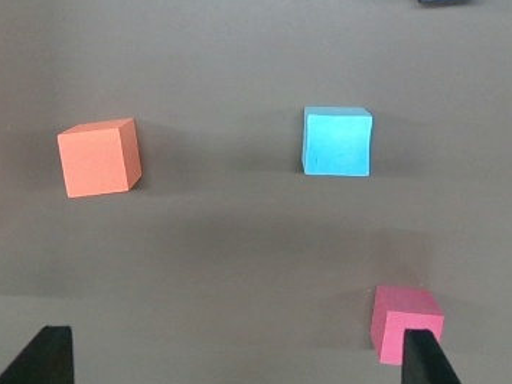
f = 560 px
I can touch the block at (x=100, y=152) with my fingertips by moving 0.156 m to the left, 0.010 m up and 0.364 m forward.
